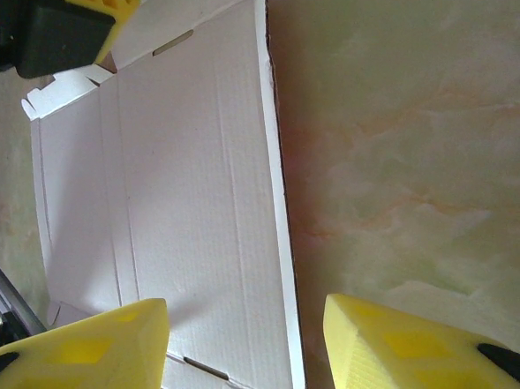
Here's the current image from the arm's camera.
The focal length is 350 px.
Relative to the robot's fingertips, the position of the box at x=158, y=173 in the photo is higher.
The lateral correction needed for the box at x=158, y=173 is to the left.
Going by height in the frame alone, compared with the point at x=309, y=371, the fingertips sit higher.
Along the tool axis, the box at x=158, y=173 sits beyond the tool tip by 13.4 cm.
